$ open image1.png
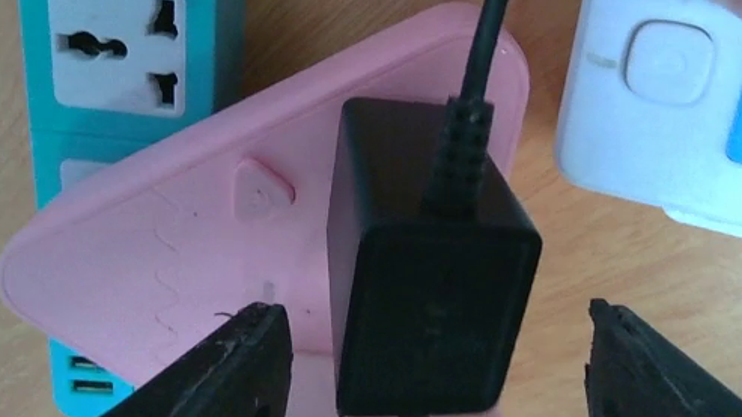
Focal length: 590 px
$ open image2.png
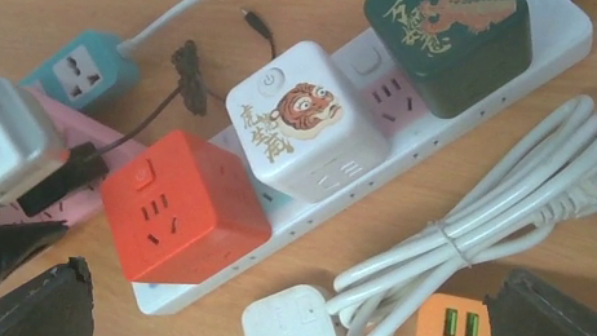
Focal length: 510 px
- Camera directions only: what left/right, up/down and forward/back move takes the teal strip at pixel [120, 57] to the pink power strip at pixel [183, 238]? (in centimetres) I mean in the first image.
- 2.3 cm to the right; 4.4 cm down; 1.7 cm back
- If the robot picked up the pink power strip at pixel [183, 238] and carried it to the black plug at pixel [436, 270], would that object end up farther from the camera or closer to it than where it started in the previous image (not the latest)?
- closer
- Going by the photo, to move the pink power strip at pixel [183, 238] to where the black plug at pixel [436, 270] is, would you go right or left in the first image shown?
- right
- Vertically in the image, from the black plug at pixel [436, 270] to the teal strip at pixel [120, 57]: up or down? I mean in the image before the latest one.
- up
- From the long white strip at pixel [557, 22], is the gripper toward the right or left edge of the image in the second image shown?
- left
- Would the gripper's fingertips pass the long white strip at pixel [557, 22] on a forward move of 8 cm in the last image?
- no
